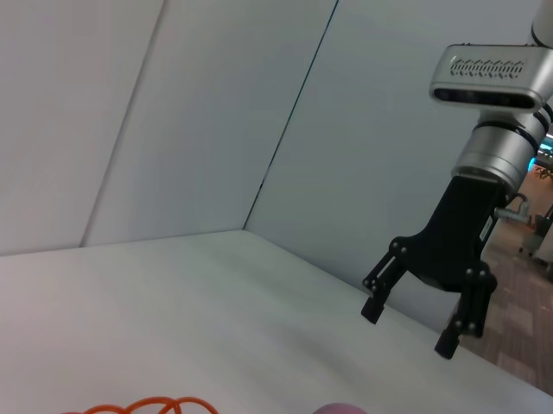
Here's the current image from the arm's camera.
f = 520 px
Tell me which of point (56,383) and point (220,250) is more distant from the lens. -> Point (220,250)
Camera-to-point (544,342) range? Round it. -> Approx. 294 centimeters
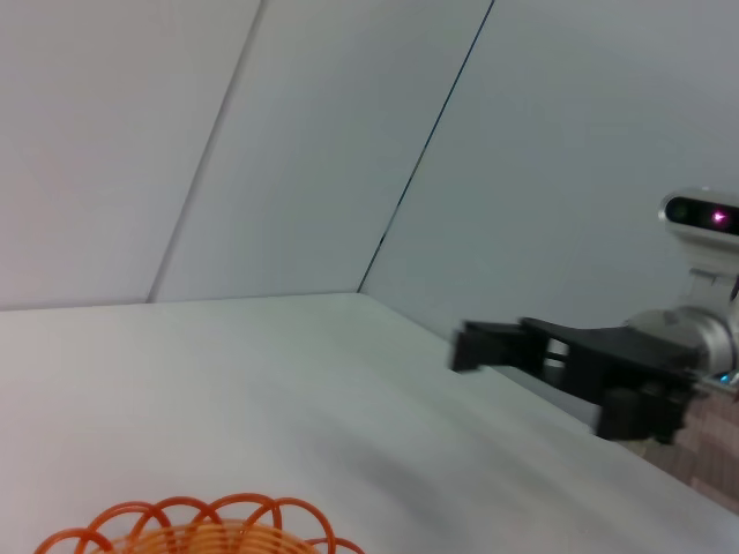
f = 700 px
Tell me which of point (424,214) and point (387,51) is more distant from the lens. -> Point (424,214)
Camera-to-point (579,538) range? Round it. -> Approx. 55 centimeters
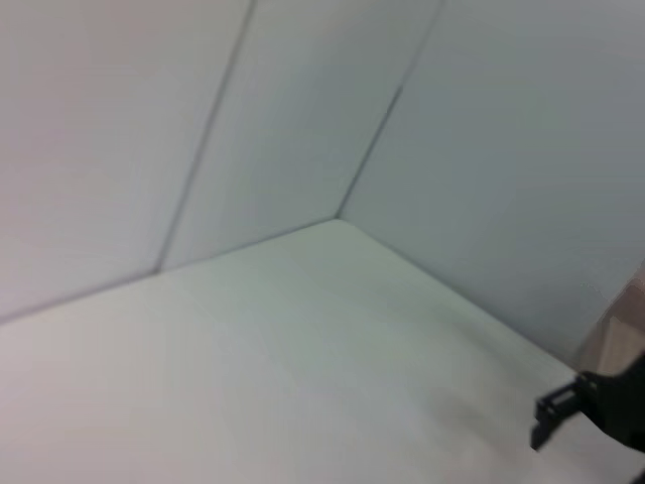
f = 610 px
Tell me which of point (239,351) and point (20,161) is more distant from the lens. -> Point (239,351)
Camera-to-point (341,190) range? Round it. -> Approx. 90 centimeters
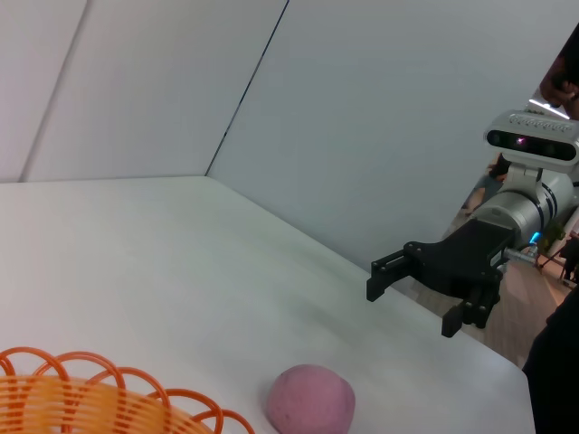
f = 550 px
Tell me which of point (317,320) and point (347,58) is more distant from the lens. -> Point (347,58)
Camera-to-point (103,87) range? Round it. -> Approx. 61 centimeters
